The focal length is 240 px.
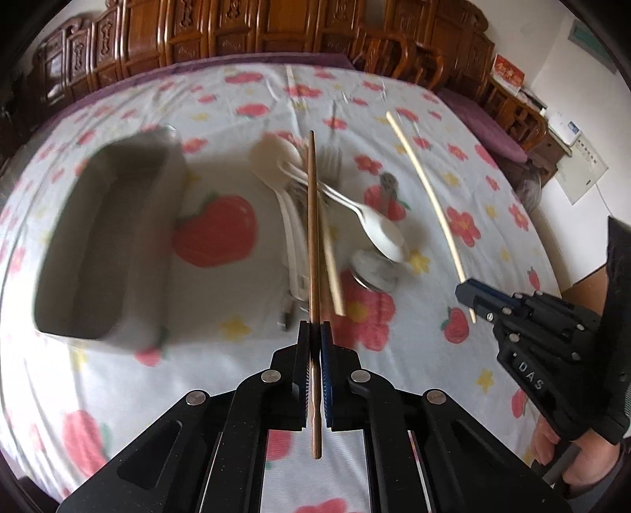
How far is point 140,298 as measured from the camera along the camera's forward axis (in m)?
0.123

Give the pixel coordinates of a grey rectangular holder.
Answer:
[106, 240]

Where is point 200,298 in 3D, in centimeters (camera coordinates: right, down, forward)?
(-8.9, 2.3, 17.2)

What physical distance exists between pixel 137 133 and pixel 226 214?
0.146 meters

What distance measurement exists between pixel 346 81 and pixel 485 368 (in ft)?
1.789

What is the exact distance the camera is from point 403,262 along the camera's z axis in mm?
211

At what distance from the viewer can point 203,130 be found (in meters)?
0.263

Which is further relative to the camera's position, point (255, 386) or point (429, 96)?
point (429, 96)

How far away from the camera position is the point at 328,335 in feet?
0.349

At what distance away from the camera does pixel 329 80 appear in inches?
15.26

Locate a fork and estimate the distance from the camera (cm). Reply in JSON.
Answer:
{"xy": [331, 162], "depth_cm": 25.8}

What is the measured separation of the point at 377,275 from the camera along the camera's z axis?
19.5cm

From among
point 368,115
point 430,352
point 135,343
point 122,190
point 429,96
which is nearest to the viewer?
point 135,343

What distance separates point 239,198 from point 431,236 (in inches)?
7.82

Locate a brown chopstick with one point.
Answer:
[312, 220]

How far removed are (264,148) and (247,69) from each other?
0.366 metres

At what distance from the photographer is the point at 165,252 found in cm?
16.8

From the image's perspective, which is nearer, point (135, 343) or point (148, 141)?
point (135, 343)

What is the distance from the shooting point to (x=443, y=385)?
6.57 inches

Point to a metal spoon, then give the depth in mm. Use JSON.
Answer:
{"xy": [372, 270], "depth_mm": 196}

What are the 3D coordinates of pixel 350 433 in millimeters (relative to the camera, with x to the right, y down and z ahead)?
(25, 119, 144)
